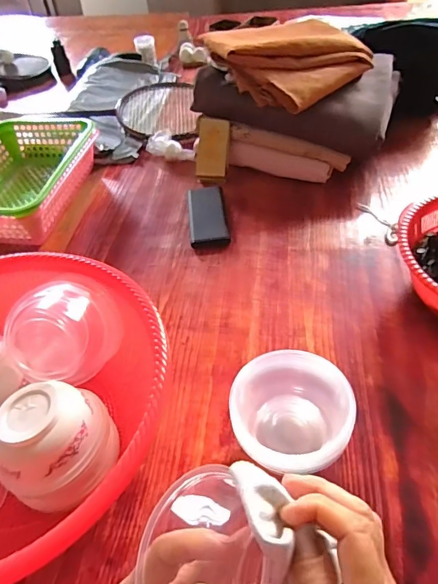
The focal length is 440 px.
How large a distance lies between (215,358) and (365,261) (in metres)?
0.275

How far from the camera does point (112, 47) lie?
1.411 meters

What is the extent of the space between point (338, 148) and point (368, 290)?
280 mm

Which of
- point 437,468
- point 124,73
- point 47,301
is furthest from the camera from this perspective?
point 124,73

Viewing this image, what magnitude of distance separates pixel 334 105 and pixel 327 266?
281 mm

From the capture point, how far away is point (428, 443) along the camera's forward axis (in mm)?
462

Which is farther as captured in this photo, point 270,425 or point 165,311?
point 165,311

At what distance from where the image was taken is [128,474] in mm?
351

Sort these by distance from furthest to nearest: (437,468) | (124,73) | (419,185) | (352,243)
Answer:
1. (124,73)
2. (419,185)
3. (352,243)
4. (437,468)

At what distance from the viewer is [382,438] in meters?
0.469

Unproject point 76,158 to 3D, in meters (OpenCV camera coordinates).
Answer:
(-0.253, -0.237, 0.776)

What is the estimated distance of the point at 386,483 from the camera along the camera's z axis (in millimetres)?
437

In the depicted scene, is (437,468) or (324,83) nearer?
(437,468)

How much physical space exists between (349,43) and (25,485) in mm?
818

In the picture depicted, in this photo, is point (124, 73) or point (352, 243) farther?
point (124, 73)

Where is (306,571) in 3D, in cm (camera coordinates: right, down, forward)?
(4.4, 14.1, 22.2)

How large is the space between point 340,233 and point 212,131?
0.992 ft

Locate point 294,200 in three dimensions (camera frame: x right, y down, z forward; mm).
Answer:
(131, -158, 758)

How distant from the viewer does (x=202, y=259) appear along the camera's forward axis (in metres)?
0.680

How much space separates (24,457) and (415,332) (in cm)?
46.5

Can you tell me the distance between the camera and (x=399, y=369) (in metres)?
0.525

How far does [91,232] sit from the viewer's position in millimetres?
752

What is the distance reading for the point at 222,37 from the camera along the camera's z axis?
77.3cm
